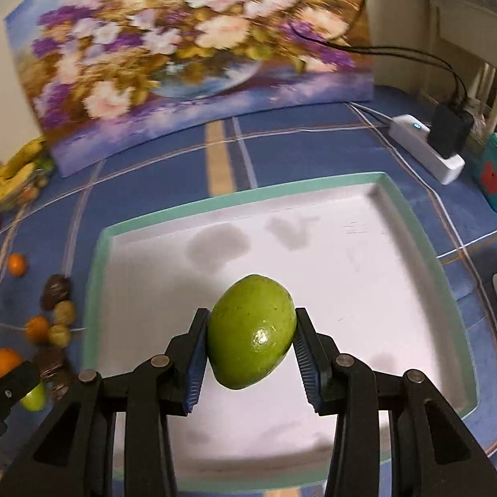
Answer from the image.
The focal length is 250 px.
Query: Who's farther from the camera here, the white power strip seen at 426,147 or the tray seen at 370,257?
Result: The white power strip.
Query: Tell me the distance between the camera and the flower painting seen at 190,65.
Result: 27.3 cm.
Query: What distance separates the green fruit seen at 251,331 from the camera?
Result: 8.9 cm.
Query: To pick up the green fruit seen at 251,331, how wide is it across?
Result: 3.7 cm.
